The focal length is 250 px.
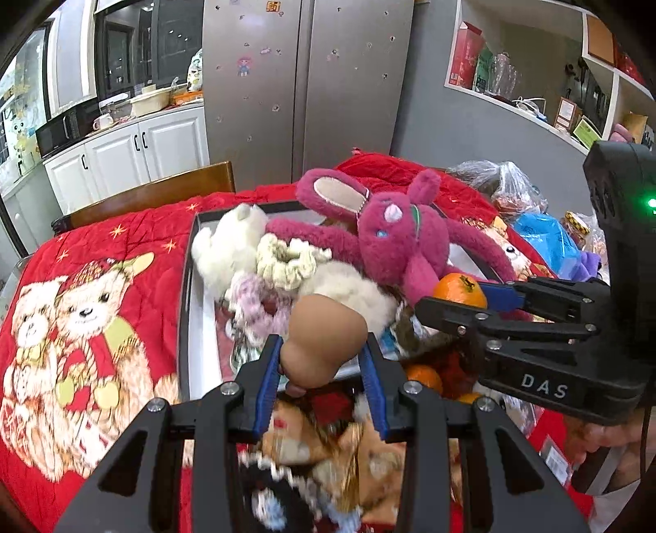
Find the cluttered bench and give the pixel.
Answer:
(103, 229)

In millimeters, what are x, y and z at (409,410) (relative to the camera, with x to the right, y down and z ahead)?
(28, 43, 68)

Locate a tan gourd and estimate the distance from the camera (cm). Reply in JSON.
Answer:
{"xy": [324, 340], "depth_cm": 9.5}

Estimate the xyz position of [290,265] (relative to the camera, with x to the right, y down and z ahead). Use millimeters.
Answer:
(-23, -7, 186)

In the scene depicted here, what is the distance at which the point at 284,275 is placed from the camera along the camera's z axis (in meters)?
0.181

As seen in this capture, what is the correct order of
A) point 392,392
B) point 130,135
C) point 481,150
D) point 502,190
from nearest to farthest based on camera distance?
point 392,392 → point 502,190 → point 481,150 → point 130,135

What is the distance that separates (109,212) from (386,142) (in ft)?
3.977

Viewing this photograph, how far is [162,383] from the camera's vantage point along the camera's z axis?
0.533 feet

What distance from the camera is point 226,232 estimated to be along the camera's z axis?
8.47 inches

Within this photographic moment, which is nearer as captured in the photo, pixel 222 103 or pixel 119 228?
pixel 119 228

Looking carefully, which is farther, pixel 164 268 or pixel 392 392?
pixel 164 268

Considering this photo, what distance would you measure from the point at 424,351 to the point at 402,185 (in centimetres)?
34.0

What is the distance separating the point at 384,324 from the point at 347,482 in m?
0.107

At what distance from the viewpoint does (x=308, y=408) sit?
6.63 inches

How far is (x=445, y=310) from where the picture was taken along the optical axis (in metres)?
0.130

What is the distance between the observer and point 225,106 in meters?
0.826

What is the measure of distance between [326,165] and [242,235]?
1.074 meters

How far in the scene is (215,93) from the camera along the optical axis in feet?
2.517

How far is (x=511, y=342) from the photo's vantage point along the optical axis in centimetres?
8.1

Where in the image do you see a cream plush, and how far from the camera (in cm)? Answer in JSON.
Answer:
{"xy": [230, 246], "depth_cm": 19.8}
